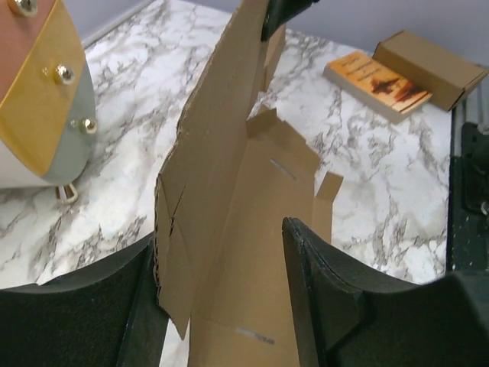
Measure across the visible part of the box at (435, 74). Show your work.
Actual span ≈ 18.7 cm
Opposite edges: (377, 45), (470, 92)
Apparent span = √((470 - 377)² + (92 - 45)²) = 104 px
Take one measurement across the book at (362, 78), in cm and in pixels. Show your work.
Actual span ≈ 18.0 cm
Opposite edges: (333, 61), (415, 109)
Apparent span = √((415 - 333)² + (109 - 61)²) = 95 px
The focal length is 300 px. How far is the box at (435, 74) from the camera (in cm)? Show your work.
Depth = focal length × actual span / apparent span = 300 × 18.7 / 104 = 53.9 cm
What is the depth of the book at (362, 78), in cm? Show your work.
Depth = focal length × actual span / apparent span = 300 × 18.0 / 95 = 56.8 cm
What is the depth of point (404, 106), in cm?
51.9
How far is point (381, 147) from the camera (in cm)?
48.8
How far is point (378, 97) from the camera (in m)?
0.53
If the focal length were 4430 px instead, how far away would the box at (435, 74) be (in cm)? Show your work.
Depth = focal length × actual span / apparent span = 4430 × 18.7 / 104 = 796.5 cm
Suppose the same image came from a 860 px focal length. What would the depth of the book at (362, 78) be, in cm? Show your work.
Depth = focal length × actual span / apparent span = 860 × 18.0 / 95 = 162.9 cm
